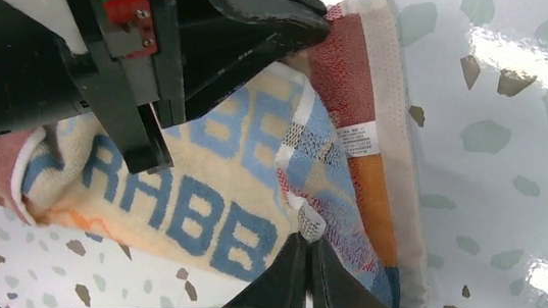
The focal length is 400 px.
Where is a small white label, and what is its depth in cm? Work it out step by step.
Pixel: (358, 138)
Endpoints: (356, 124), (360, 156)
Size in pixels = √((360 − 356)² + (156 − 124)²) = 32 px
Actual size ≈ 1.5 cm
Depth = focal length × actual size / size in pixels = 400 × 1.5 / 32 = 18.8 cm
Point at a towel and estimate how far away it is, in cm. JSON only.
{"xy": [240, 204], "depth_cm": 22.3}
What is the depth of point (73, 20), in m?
0.072
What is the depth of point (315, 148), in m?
0.174
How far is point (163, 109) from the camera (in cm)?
14.0
